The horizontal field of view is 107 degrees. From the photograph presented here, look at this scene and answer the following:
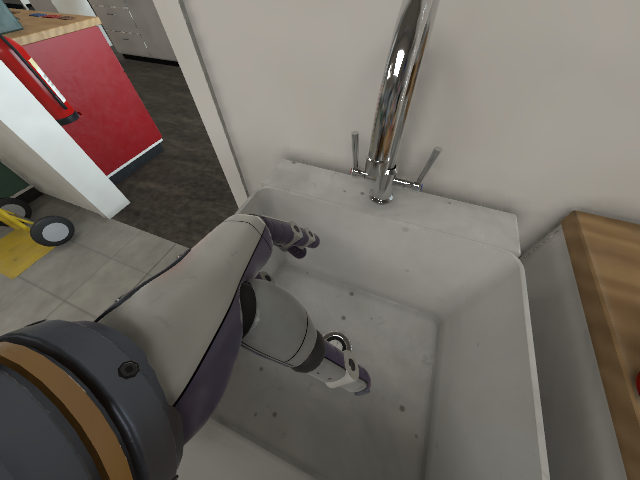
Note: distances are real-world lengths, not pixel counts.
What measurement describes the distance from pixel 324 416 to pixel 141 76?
458.8 centimetres

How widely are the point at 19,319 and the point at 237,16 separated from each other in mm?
1861

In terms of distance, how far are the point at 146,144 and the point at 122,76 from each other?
1.576 feet

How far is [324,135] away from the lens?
1.754 ft

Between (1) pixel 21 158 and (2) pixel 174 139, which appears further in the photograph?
(2) pixel 174 139

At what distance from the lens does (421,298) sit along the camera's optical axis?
0.643 meters

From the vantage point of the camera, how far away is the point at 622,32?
0.281m

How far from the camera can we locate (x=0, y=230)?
5.344 ft

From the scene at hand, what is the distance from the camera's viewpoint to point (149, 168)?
202.4cm

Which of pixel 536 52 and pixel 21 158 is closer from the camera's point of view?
pixel 536 52

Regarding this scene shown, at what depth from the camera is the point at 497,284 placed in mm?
466

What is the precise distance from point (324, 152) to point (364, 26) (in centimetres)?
24.3

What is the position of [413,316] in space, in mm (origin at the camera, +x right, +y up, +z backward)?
(269, -220, -679)

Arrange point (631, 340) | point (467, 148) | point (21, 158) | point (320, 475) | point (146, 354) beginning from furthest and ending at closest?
point (21, 158)
point (320, 475)
point (467, 148)
point (631, 340)
point (146, 354)

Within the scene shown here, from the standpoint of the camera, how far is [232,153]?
68.0cm

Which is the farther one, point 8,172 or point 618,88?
point 8,172

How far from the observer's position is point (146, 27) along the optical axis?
316.4cm

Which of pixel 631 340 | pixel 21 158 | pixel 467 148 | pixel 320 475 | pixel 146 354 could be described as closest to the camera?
pixel 146 354

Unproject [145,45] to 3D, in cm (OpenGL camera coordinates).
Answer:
(-249.7, 278.3, -337.4)

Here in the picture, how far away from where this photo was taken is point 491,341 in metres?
0.424

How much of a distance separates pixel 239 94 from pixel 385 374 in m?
0.758

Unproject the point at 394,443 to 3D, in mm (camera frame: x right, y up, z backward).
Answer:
(163, -444, -514)

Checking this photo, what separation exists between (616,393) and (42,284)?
2259mm
